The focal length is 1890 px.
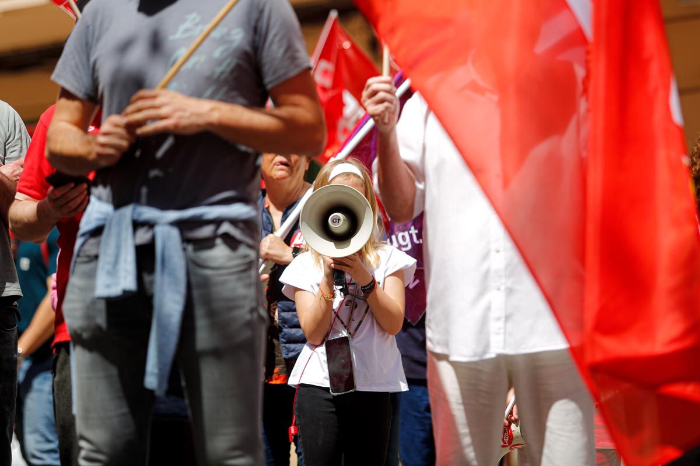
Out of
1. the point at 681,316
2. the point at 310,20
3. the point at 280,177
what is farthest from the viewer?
the point at 310,20

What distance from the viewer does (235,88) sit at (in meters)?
4.71

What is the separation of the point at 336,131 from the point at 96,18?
9265 mm

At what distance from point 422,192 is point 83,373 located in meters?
1.76

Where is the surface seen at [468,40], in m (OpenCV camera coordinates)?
(0.36, -0.59, 5.73)

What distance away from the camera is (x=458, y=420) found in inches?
221

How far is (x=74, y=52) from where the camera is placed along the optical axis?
490cm

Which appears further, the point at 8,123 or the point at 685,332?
the point at 8,123

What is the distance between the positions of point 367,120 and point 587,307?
3.22 metres

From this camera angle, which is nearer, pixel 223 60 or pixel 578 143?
pixel 223 60

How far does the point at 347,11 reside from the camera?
65.7 feet

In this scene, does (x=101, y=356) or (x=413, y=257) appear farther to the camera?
(x=413, y=257)

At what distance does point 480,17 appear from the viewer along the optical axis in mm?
5699

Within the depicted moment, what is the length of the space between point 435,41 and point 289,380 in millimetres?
2347

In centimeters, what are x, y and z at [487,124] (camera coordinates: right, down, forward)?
(41, -32, 561)

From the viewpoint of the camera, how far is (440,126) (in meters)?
5.88

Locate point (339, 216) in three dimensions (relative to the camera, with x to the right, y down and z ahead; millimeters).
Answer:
(-39, -63, 7195)

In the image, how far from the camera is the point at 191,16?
4738 mm

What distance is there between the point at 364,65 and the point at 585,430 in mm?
9160

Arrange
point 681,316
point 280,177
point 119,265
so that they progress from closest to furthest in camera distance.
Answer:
point 119,265 < point 681,316 < point 280,177

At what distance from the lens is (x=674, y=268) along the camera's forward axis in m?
5.48

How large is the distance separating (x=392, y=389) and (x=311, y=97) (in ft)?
9.10

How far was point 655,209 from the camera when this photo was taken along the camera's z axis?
5.56 m
